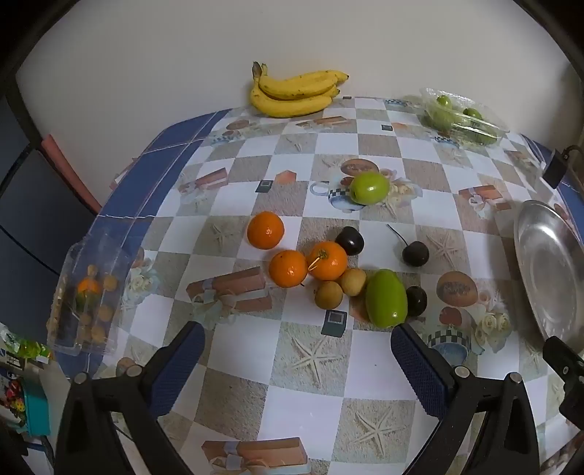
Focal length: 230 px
Of the spot at [221, 415] and the spot at [269, 447], the camera is closer to the spot at [269, 447].
The direct distance between the spot at [292, 427] and the spot at [369, 396] works out to 7.1 cm.
The distance of the spot at [394, 252] from the spot at [282, 337] is about 13.9 cm.
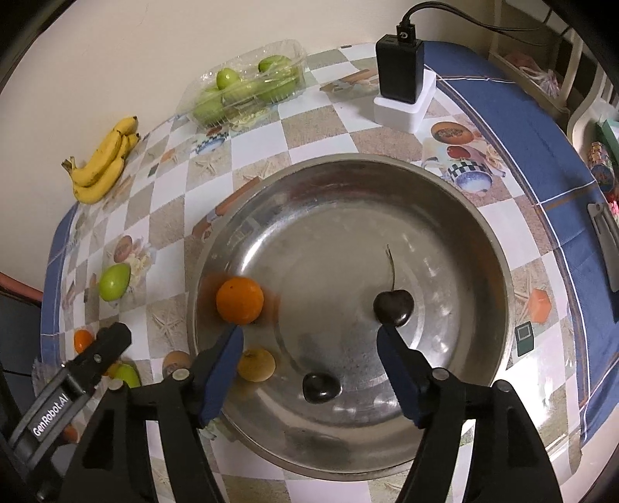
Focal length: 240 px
Of the spot at [387, 128] and the spot at [446, 206], the camera is closer to the spot at [446, 206].
The direct distance between the spot at [302, 118] and the spot at [387, 128] works out to 9.8 cm.
The distance of the spot at [388, 260] from the spot at [389, 290] is about 2.3 cm.
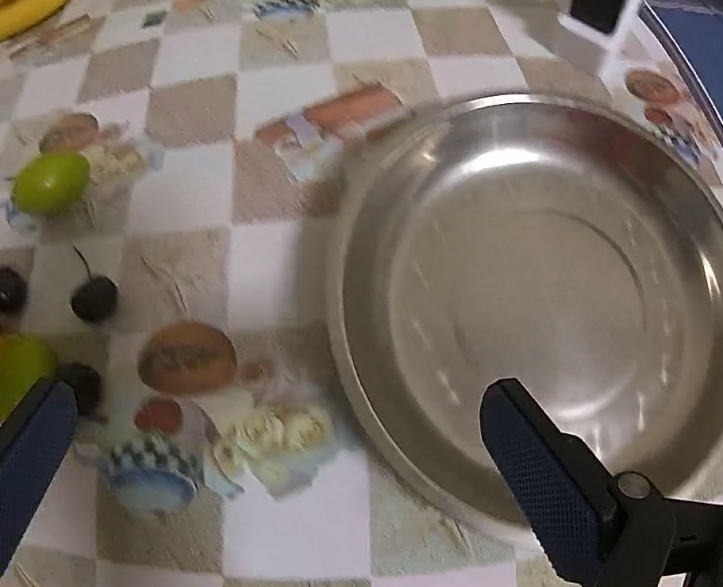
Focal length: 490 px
Of the spot at [417, 236] and the spot at [344, 51], the camera is closer to the spot at [417, 236].
The direct distance between the spot at [417, 236] and the spot at [375, 543] works out to 15.2 cm.
The distance of the spot at [102, 186] from the spot at [669, 89] is about 41.6 cm.
